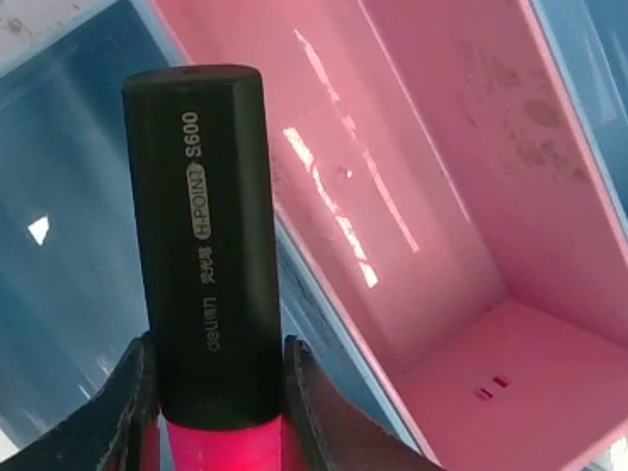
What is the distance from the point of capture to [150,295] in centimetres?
12.2

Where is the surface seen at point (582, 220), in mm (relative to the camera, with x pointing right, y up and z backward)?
(70, 4, -186)

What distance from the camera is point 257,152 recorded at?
0.381ft

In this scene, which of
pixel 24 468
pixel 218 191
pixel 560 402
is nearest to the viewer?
pixel 24 468

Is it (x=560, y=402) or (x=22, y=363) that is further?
(x=560, y=402)

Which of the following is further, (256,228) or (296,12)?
(296,12)

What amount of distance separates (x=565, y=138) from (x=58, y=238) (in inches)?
5.53

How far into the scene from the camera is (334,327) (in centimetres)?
15.1

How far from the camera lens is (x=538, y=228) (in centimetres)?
20.9

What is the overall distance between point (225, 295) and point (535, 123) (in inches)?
3.93

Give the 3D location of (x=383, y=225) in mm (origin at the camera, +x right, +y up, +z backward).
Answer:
(23, 3, -233)

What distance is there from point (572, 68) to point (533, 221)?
0.236 ft

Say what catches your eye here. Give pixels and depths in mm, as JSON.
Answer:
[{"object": "pink bin", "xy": [445, 148], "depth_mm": 228}, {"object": "black marker", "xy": [198, 233], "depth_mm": 117}]

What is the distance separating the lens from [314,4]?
209mm

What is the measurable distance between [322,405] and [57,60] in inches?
5.20

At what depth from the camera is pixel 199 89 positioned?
0.110 meters

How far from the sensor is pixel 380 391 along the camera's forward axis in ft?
0.534

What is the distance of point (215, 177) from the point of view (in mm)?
114
